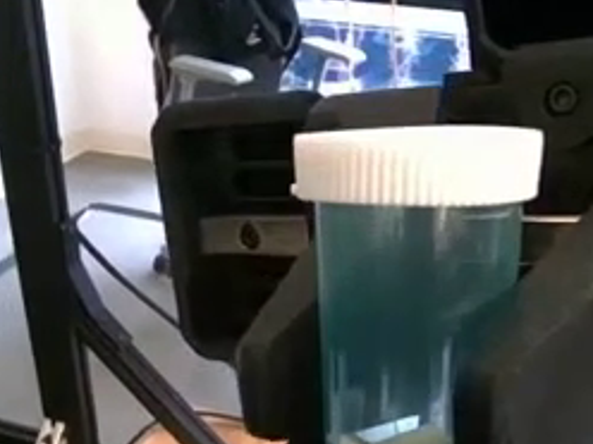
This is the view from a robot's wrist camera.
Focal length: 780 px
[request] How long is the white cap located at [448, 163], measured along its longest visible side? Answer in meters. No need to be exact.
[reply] 0.03
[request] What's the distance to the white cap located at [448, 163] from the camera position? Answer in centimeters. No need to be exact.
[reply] 8
